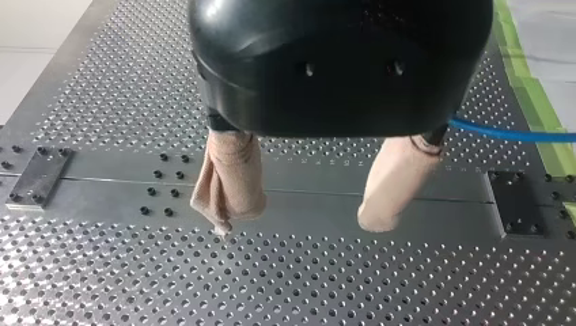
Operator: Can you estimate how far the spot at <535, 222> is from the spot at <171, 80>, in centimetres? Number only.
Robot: 58
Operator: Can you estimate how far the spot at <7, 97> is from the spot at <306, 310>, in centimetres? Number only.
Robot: 60
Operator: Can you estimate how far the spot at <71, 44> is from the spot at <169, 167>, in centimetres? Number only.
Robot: 37
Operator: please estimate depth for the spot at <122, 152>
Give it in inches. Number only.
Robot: 23
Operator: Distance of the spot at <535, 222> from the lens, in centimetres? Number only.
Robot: 52
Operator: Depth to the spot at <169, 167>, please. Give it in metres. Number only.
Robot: 0.58
